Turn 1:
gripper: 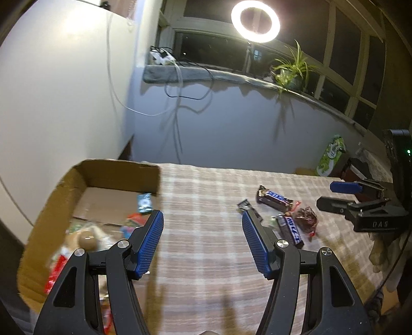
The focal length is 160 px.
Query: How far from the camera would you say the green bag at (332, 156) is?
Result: Around 75.3 cm.
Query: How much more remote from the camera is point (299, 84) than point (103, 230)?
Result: Roughly 40.8 cm.
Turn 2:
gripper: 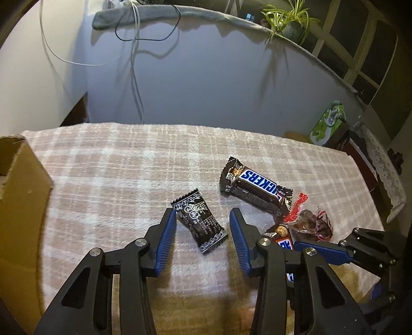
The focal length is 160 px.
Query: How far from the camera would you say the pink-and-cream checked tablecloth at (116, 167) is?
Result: The pink-and-cream checked tablecloth at (116, 167) sits about 14.2 cm away.
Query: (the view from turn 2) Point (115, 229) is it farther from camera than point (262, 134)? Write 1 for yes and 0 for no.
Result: 0
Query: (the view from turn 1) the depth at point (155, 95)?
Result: That's 60.7 cm.
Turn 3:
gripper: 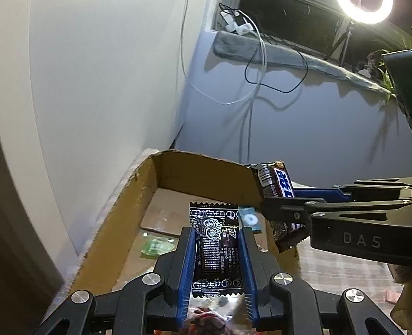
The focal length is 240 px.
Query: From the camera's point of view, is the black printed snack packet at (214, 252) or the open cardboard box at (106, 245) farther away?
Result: The open cardboard box is deeper.
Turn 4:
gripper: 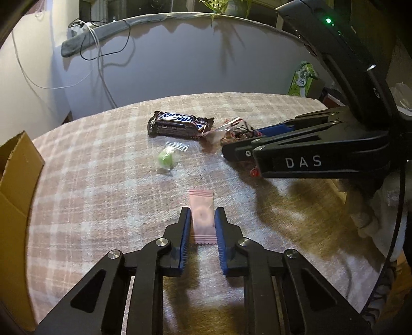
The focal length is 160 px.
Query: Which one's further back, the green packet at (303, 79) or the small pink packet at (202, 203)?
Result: the green packet
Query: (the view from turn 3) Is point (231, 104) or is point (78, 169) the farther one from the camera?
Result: Point (231, 104), it's more distant.
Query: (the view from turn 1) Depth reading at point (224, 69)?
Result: It's 120.4 cm away.
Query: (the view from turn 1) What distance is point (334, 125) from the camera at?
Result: It's 72.0 cm away.
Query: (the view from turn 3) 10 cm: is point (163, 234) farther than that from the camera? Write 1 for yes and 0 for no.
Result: 1
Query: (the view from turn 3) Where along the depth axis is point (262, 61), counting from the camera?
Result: It's 64.5 cm away.
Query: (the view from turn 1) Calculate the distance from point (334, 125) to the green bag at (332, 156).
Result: 19.8 cm
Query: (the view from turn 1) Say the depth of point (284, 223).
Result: 23.2 cm, roughly.
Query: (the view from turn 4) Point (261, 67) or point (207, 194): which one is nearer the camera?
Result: Pretty sure it's point (207, 194).
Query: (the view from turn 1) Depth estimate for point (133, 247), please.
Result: The depth is 7.2 cm.
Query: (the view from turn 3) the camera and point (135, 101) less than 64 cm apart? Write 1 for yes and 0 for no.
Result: 1
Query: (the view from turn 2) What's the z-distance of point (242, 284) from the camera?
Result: 10.4 cm or so.
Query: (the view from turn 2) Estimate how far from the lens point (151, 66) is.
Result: Maybe 43.5 cm.
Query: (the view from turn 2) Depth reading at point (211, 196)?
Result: 14.8 cm.
